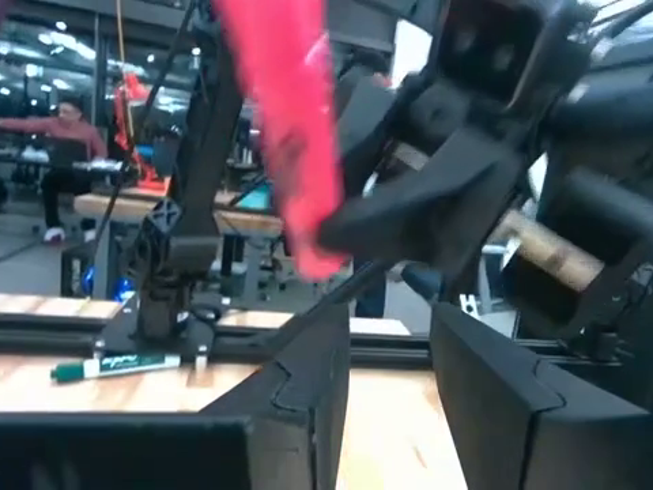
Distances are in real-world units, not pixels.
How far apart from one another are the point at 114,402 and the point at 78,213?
1.382 metres

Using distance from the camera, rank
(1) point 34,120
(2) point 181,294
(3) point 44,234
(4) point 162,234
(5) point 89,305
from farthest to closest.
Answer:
(3) point 44,234
(1) point 34,120
(5) point 89,305
(2) point 181,294
(4) point 162,234

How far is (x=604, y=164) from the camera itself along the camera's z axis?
21.8 centimetres

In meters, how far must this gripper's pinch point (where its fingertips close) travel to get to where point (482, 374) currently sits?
0.036

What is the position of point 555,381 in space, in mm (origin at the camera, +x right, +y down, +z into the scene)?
(35, 21, 64)

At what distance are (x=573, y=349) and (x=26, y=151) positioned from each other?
4.014 meters

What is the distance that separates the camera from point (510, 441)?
64 mm

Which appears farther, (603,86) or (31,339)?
(31,339)

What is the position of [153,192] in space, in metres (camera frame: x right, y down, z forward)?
(-0.744, -0.226, 1.951)

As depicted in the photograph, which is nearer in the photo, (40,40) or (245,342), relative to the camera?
(245,342)

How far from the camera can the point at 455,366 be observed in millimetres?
86

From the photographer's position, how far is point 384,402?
47.8 cm

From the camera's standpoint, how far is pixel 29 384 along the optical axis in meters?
0.436

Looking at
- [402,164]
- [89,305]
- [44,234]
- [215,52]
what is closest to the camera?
[402,164]

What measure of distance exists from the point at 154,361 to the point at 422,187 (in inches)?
16.67

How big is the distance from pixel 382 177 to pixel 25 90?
4505 mm

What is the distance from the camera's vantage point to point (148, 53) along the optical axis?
12.730 ft

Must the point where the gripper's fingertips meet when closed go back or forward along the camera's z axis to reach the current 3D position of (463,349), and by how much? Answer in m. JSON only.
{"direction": "back", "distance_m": 0.027}

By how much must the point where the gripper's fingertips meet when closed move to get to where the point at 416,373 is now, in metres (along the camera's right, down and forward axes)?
(0.100, 0.145, 0.448)

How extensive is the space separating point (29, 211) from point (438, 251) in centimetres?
484.1

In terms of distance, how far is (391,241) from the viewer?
16.0 centimetres

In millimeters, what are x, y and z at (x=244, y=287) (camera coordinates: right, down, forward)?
(-535, 283, 2944)

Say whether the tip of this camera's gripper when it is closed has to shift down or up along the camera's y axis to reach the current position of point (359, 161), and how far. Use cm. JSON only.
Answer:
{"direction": "up", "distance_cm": 5.5}

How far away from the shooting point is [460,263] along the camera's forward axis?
7.00 inches

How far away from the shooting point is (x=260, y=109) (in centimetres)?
10.5

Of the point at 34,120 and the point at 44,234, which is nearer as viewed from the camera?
the point at 34,120

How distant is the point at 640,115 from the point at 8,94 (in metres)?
4.618
